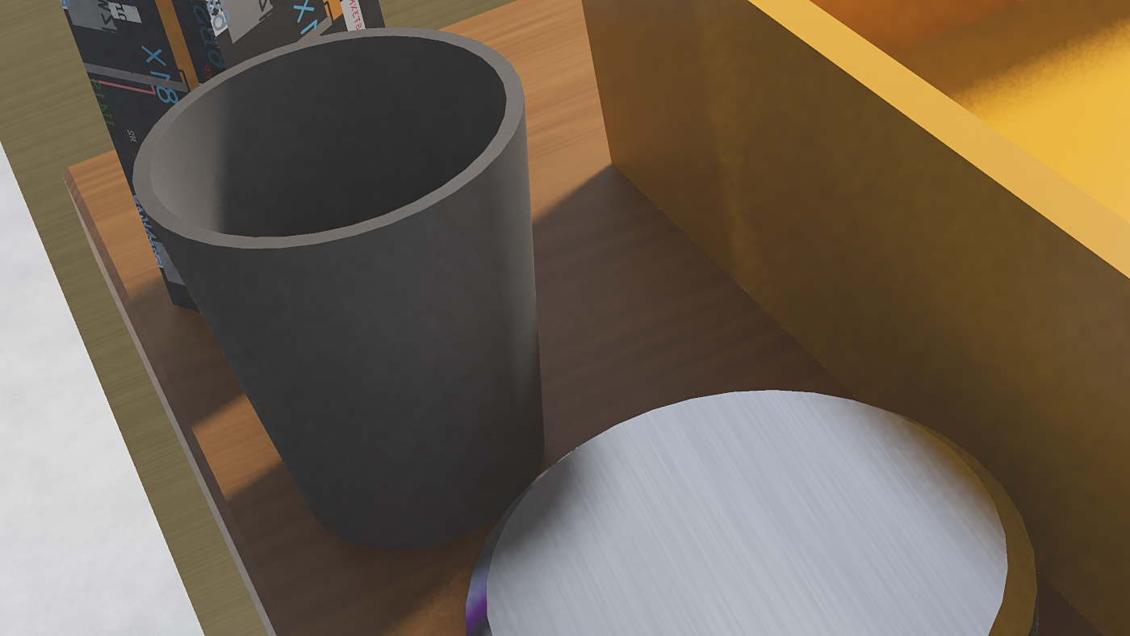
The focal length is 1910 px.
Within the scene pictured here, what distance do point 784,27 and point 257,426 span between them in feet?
0.446

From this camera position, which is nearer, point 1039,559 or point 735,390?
point 1039,559

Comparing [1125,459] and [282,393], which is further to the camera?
[282,393]

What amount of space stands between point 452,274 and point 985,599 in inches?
3.88

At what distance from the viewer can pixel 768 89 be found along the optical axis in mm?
341

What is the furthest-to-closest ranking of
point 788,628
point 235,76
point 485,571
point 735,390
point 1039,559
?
1. point 735,390
2. point 235,76
3. point 1039,559
4. point 485,571
5. point 788,628

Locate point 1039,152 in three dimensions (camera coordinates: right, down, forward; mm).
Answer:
(101, -35, 408)

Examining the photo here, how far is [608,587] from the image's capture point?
0.930ft

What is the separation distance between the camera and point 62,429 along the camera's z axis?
4.841 feet

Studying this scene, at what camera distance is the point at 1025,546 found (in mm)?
280

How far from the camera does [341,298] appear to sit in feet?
0.995

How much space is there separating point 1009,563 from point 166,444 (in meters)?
0.614

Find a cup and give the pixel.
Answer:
(378, 307)

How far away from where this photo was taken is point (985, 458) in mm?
319

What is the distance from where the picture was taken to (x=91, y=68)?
0.384 metres

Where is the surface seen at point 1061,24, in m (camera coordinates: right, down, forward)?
(0.116, -0.068, 0.447)

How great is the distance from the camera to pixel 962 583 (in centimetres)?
27.2

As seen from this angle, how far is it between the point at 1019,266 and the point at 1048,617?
0.208ft
